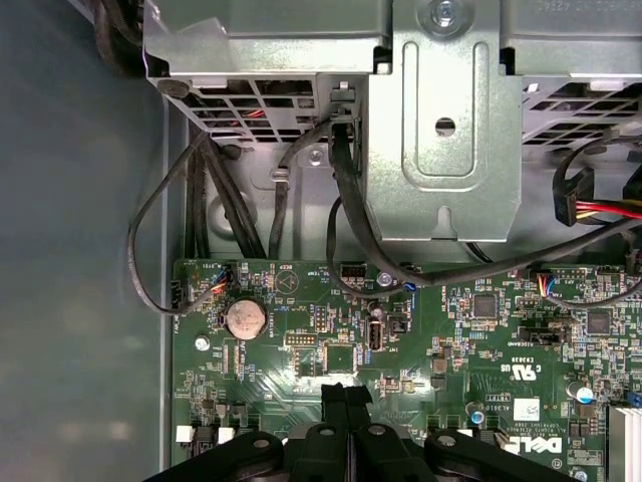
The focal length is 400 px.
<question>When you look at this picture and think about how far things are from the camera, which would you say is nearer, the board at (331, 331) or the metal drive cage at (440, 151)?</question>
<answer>The metal drive cage.</answer>
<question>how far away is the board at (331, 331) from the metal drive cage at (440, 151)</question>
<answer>About 4.5 inches.</answer>
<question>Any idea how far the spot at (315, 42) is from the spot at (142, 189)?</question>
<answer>About 4.1 inches.</answer>
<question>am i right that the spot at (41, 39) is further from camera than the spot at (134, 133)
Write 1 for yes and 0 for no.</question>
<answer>0</answer>
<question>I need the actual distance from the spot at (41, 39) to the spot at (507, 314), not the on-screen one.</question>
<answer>About 8.7 inches.</answer>
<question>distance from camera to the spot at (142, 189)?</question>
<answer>About 7.1 inches.</answer>
